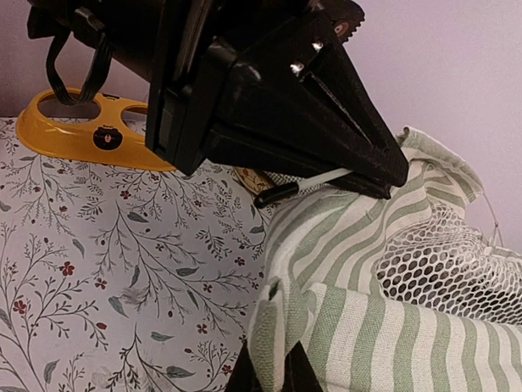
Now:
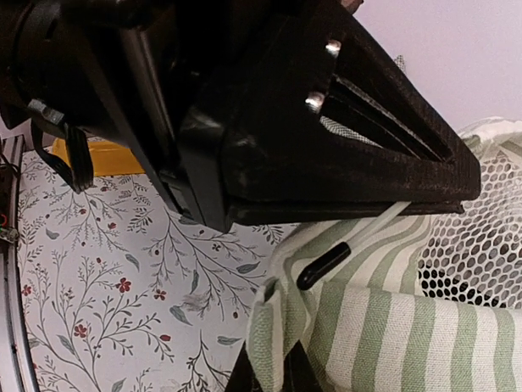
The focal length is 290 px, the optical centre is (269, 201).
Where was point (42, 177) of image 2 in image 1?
[3, 147]
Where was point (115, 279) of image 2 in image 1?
[60, 261]
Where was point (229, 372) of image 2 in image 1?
[159, 367]
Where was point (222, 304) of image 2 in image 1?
[159, 301]
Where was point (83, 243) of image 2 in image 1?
[33, 221]
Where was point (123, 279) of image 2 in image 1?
[67, 263]
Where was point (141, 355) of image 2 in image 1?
[76, 339]
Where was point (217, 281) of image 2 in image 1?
[156, 279]
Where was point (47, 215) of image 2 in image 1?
[2, 186]
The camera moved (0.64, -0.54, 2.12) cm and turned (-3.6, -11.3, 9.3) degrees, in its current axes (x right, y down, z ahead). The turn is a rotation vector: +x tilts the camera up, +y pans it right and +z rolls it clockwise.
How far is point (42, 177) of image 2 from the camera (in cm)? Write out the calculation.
Same point in image 1: (3, 147)
Lens distortion: too large to triangulate
Depth ≈ 38.3 cm
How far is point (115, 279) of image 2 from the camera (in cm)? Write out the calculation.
Same point in image 1: (60, 261)
Lens distortion: too large to triangulate
Depth ≈ 30.3 cm
